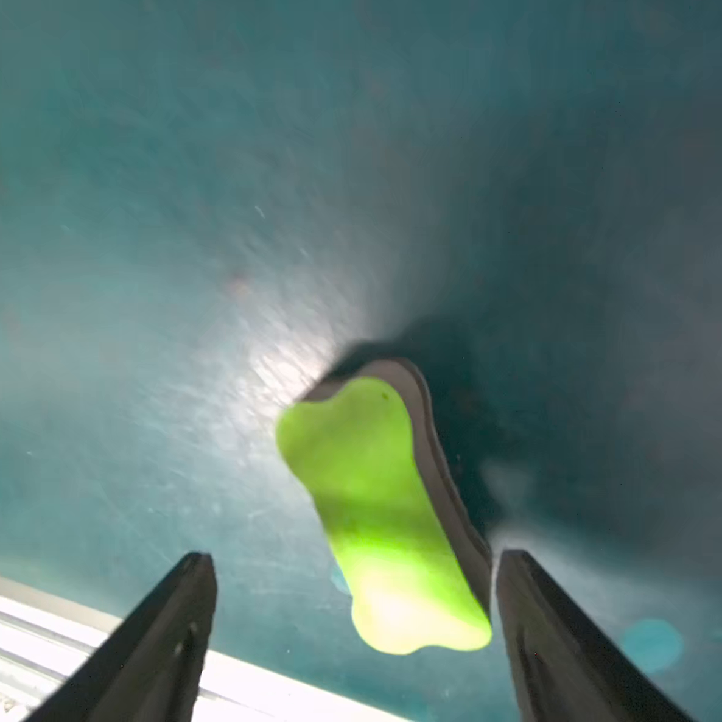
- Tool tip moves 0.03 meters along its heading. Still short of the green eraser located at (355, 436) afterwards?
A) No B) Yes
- A
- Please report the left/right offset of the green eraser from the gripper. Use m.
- Left 0.001 meters.
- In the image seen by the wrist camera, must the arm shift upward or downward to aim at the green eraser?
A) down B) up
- B
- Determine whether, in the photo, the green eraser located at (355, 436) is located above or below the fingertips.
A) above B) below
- A
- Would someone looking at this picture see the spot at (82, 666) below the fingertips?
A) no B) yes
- B
